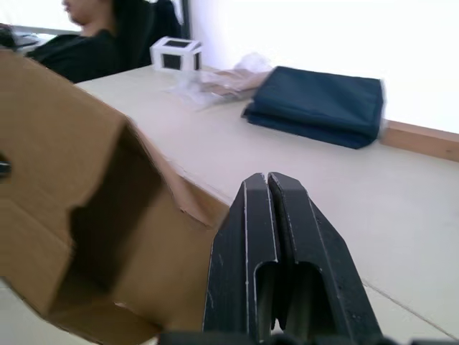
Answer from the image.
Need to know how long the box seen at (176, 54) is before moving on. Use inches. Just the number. 5.5
